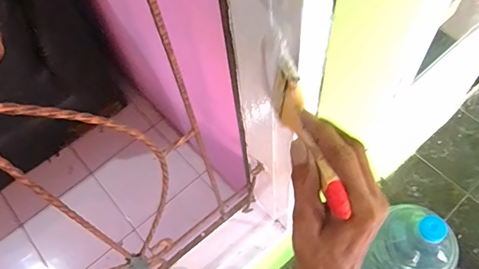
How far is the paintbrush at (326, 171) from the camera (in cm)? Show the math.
Opposite edges: (277, 73), (344, 219)
True size across the view ≈ 12.8 cm
Size in the image = sqrt((344 - 277)^2 + (219 - 73)^2) = 161 px
Focal length ≈ 410 px
Depth = focal length * true size / size in the image = 410 * 12.8 / 161 = 32.6 cm
